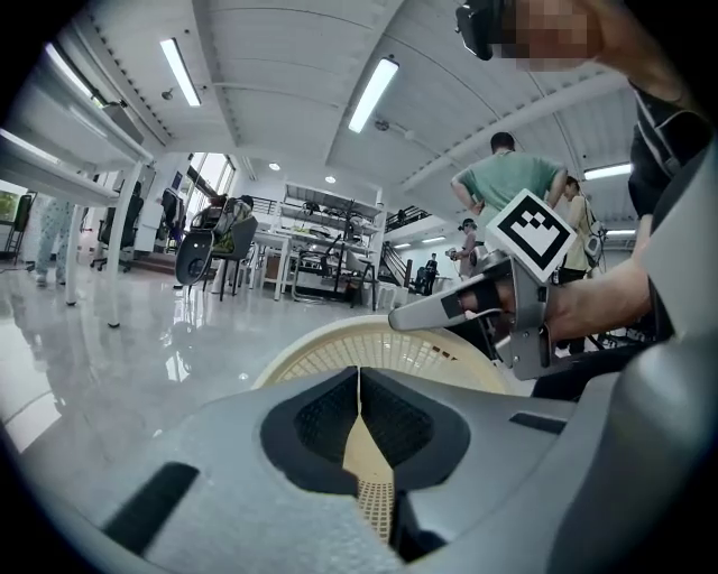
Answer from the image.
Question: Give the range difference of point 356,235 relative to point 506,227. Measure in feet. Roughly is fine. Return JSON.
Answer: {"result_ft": 10}

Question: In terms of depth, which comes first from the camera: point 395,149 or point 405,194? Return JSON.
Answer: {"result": "point 395,149"}

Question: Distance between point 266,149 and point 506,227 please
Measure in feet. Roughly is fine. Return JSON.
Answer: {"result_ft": 14}

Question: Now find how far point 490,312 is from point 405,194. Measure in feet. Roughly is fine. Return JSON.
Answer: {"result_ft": 15}

